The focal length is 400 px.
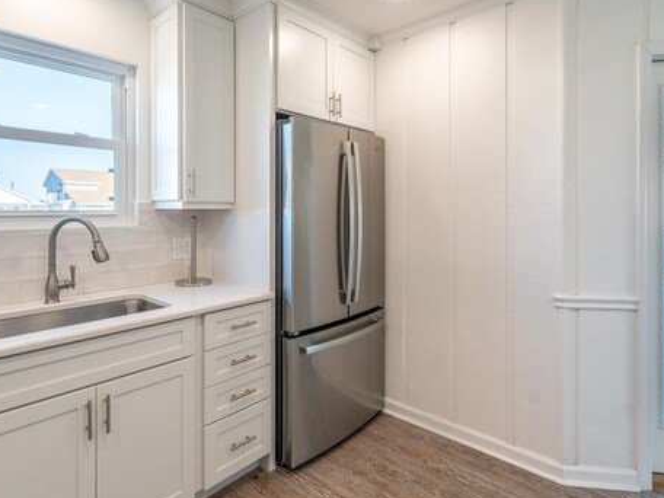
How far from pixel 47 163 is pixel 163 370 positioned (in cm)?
125

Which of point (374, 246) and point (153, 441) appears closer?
point (153, 441)

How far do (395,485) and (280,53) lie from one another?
2.35 metres

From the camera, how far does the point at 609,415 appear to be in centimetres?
214

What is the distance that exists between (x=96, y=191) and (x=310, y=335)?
1.44 m

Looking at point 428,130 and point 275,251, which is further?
point 428,130

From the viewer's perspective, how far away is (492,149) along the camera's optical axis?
2.34m

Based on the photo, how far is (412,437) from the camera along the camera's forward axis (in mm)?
2578

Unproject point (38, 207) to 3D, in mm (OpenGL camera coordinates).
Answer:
(-1483, 211, -1942)

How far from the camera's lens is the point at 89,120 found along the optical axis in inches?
84.5

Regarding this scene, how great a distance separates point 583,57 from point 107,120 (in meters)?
2.57

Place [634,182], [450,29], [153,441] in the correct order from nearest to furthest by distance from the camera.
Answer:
[153,441]
[634,182]
[450,29]

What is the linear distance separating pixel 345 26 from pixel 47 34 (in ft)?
5.53

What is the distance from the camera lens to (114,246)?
2.19 meters

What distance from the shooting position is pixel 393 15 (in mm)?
2477

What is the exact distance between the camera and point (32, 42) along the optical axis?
6.16 ft

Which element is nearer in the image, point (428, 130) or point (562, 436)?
point (562, 436)

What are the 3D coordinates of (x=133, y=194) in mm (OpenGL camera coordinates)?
(-1172, 324, -2294)

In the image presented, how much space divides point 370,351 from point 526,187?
1.35m

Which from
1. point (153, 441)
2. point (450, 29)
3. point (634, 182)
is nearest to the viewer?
point (153, 441)

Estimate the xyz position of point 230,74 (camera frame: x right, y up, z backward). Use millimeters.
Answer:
(-600, 1027, -2307)

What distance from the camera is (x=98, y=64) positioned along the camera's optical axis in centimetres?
213

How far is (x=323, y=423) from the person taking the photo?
2.32 meters
